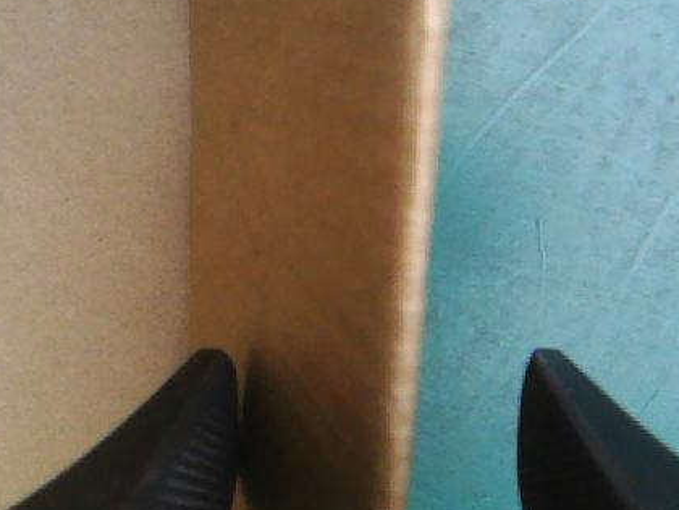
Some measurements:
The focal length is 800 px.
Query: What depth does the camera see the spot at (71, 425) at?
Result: about 20 centimetres
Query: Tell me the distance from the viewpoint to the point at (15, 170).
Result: about 18 centimetres
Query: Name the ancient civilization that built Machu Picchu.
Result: The Inca civilization built Machu Picchu.
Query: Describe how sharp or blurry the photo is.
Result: The photo is rather soft and grainy, with the dark shapes at the bottom looking blurry.
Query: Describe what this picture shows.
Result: A close-up shows brown cardboard surfaces beside a scuffed teal surface, with two dark gripper fingers reaching in from the bottom edge.
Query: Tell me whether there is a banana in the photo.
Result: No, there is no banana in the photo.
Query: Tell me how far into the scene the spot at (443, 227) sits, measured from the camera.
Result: about 18 centimetres
